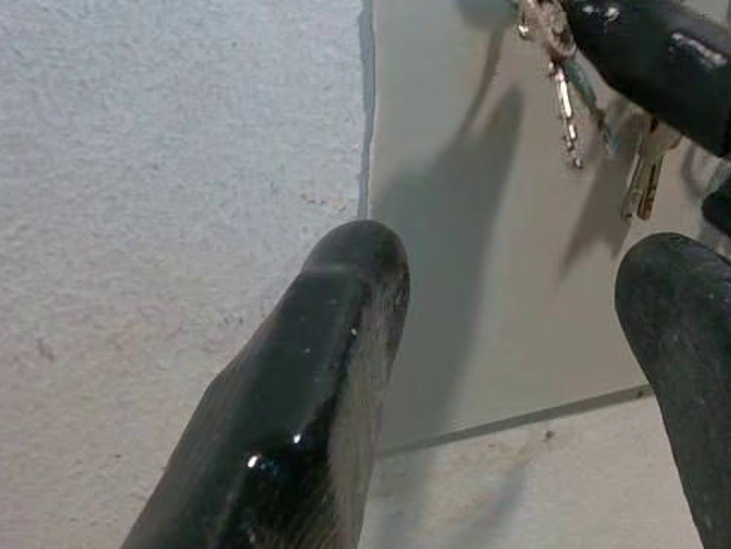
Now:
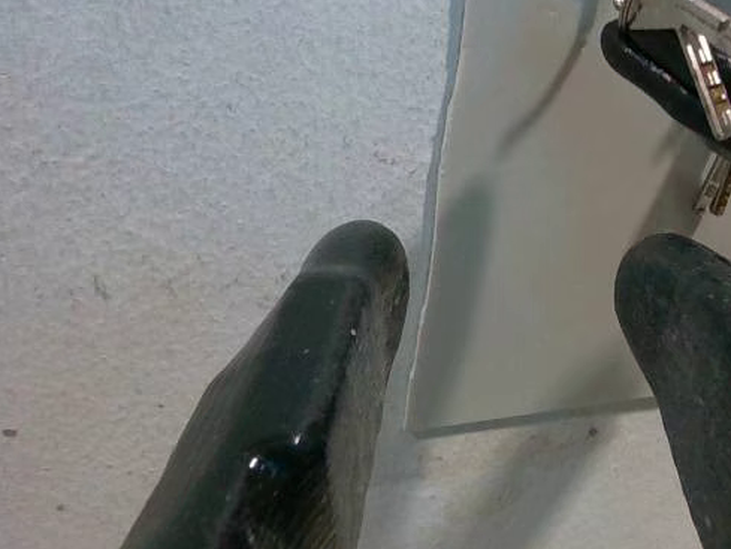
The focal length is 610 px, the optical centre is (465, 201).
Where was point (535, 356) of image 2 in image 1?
[485, 369]
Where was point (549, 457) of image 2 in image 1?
[511, 461]
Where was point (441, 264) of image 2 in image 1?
hidden
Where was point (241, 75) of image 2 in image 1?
[163, 136]
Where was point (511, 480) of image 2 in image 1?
[477, 488]
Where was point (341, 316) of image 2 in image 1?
on the gripper
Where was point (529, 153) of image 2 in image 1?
[455, 180]
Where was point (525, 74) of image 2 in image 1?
[441, 107]
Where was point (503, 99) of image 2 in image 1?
[422, 133]
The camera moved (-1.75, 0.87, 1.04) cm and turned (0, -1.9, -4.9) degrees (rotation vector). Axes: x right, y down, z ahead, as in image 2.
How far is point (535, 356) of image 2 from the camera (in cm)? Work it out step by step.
Match in image 1: (485, 369)
Lens distortion: small
Corrected for the turn = (485, 369) rotated by (0, 1.9, 4.9) degrees = (491, 371)
Disparity in x = 491 − 535 = -44 px
Pixels from centre = 491 − 465 = 26 px
Depth = (focal length × move right − pixels from centre × move ahead) / disparity = (610 × (-1.75) − 26 × 1.04) / (-44) = (-1067.5 − 27.04) / (-44) = -1094.54 / (-44) = 24.9 cm
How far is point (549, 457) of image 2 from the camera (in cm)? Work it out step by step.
Match in image 1: (511, 461)
Lens distortion: small
Corrected for the turn = (511, 461) rotated by (0, 1.9, 4.9) degrees = (509, 465)
Disparity in x = 509 − 549 = -40 px
Pixels from centre = 509 − 465 = 44 px
Depth = (focal length × move right − pixels from centre × move ahead) / disparity = (610 × (-1.75) − 44 × 1.04) / (-40) = (-1067.5 − 45.76) / (-40) = -1113.26 / (-40) = 27.8 cm
